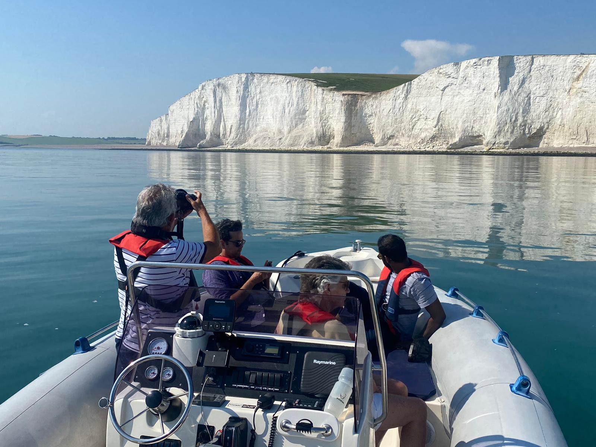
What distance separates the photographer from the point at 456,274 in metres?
7.34

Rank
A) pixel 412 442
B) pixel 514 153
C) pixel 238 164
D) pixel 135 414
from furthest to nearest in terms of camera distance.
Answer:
1. pixel 514 153
2. pixel 238 164
3. pixel 412 442
4. pixel 135 414

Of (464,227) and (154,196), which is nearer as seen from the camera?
(154,196)

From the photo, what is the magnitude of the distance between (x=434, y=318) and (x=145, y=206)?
213 centimetres

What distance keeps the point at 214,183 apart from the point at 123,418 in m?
18.3

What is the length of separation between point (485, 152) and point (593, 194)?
3127 centimetres

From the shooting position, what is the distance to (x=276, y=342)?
212 centimetres

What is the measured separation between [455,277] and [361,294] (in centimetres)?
439

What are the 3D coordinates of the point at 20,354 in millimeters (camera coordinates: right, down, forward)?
(-2729, 1291, 4797)

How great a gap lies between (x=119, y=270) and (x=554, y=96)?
158 feet

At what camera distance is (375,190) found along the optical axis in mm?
17422

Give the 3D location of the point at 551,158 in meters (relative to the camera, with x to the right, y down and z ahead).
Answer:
(19.54, -4.99, 37.69)

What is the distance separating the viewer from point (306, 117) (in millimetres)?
60000

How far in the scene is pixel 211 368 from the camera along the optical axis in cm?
207

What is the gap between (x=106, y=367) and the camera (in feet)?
9.55

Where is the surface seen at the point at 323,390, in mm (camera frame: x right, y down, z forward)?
(100, 667, 1948)

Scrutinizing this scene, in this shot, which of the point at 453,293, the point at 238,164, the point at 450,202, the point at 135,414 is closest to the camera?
the point at 135,414

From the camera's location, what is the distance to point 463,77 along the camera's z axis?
46.9 m

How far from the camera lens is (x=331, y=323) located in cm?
216

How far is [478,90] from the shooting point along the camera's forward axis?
46031 millimetres

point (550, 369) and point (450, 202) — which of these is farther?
point (450, 202)

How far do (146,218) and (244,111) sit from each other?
210ft
